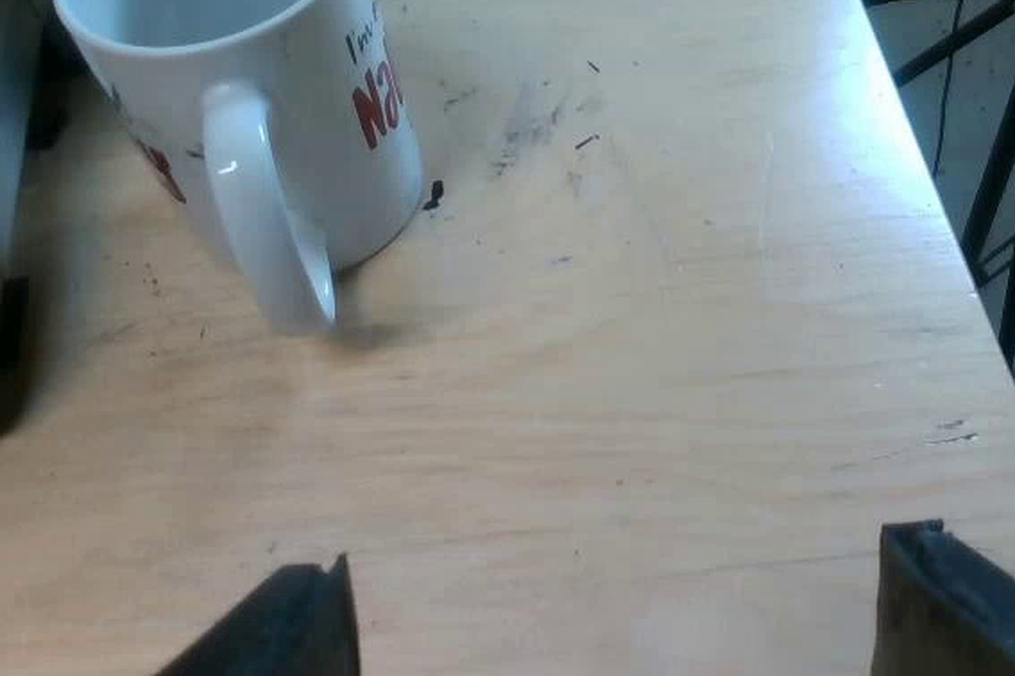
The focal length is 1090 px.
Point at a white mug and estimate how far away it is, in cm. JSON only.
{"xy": [251, 102], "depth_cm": 28.3}
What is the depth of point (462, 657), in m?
0.284
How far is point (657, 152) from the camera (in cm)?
37.6
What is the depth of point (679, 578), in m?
0.291
